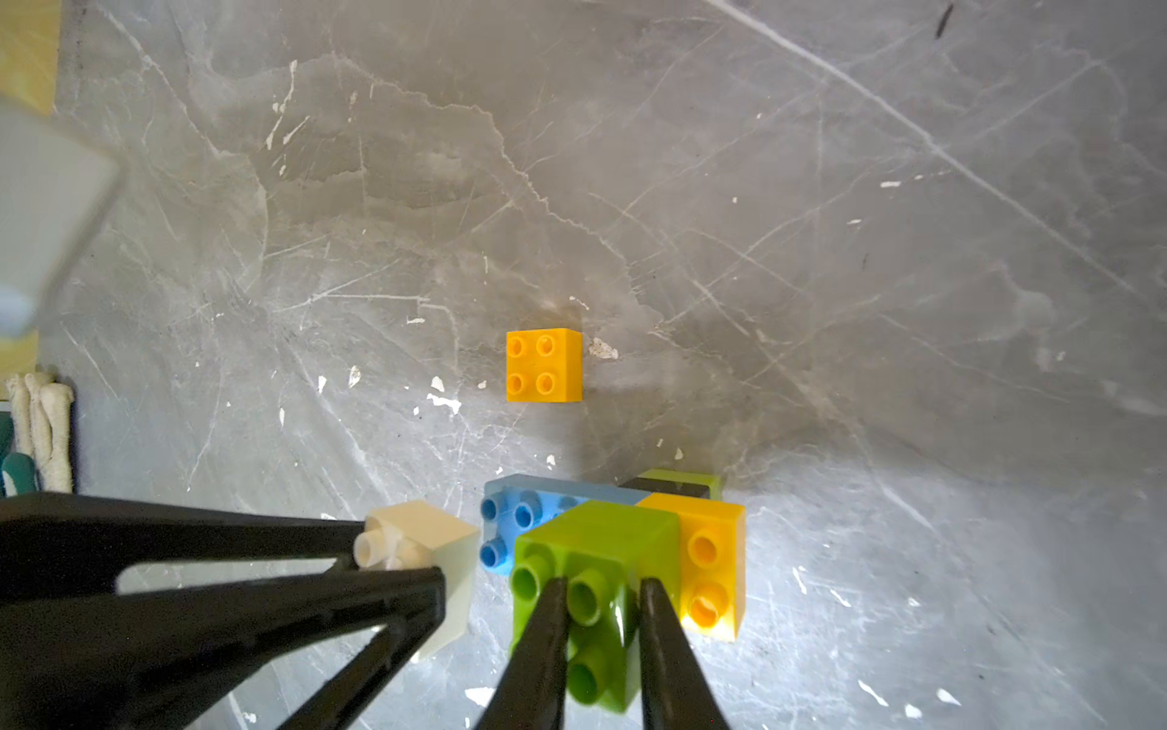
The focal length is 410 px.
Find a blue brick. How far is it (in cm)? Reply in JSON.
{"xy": [524, 500], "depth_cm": 13.5}
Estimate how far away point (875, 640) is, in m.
0.148
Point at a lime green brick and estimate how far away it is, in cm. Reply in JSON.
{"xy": [605, 543], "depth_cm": 9.2}
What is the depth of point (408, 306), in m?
0.221
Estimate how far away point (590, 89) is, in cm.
18.9
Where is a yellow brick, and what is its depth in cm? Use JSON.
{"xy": [544, 353], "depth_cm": 17.3}
